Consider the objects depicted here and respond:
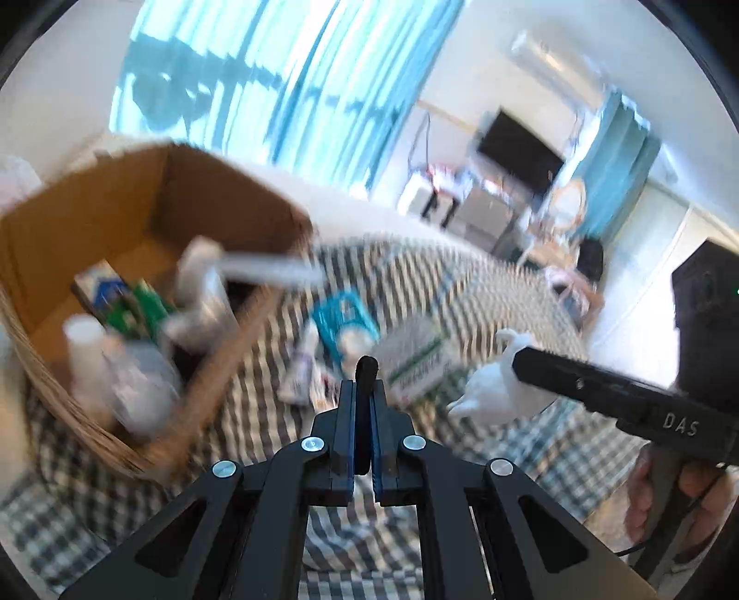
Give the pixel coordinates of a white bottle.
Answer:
(88, 351)

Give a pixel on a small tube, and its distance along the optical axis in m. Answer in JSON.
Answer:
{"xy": [300, 365], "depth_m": 0.309}

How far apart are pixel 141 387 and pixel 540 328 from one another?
54.3 cm

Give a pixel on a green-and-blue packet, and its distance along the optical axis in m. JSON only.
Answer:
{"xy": [125, 300], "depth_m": 0.188}

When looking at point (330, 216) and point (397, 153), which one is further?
point (397, 153)

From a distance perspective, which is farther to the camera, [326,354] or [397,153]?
[397,153]

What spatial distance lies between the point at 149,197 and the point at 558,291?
1.938 metres

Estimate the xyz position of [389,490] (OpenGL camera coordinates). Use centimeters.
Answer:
(0.8, -4.7, -6.5)

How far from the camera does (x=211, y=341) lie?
182 mm

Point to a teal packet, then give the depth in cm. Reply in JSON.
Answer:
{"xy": [342, 319], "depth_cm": 36.1}

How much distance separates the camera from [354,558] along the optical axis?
0.592ft

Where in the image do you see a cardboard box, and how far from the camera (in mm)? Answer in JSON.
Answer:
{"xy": [139, 194], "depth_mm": 236}

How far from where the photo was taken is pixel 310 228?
0.898ft

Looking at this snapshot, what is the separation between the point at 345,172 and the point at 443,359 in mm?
2034

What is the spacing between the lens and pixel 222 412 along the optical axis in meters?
0.236

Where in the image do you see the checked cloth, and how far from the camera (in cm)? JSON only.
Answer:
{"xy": [485, 296], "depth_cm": 42.6}

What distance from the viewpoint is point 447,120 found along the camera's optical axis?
5.249ft

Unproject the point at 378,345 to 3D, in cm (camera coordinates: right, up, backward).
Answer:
(2.2, -3.5, -32.2)

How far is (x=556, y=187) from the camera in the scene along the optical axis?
1.711m

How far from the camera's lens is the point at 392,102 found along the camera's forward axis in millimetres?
1583

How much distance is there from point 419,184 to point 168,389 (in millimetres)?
1793

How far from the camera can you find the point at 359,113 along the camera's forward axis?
5.449 ft

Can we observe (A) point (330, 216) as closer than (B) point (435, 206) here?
Yes
